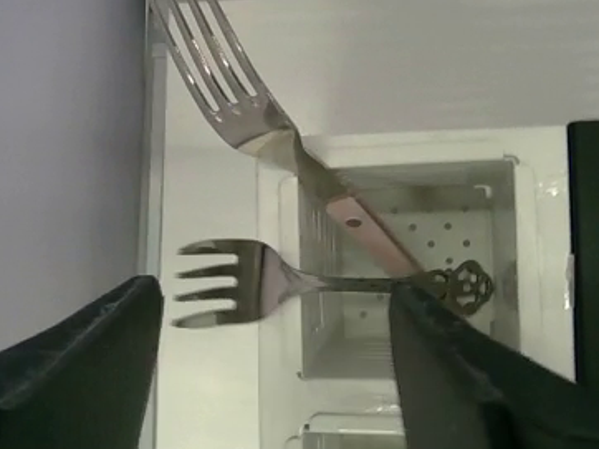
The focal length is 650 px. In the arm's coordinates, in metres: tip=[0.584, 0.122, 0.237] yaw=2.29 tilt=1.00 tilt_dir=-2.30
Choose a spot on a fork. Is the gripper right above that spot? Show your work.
Fork: at (244, 108)
Where the gripper would land: (330, 291)
Offset right in the image ≈ -0.024 m
Offset up in the image ≈ 0.059 m
Image right, in the arm's axes = (cos(yaw), sin(yaw)) = (cos(2.29), sin(2.29)) = (-0.659, 0.752)
Image up, in the arm's axes = (-sin(yaw), cos(yaw)) = (-0.752, -0.659)
Move = offset right * image right + offset up * image up = -0.024 * (-0.659, 0.752) + 0.059 * (-0.752, -0.659) = (-0.029, -0.057) m
Goal = tip + move = (0.584, 0.122) + (-0.029, -0.057) = (0.555, 0.065) m
Length of the move = sqrt((-0.029)^2 + (-0.057)^2) = 0.064 m
Lined up (within 0.02 m)? 0.064 >= 0.02, so no
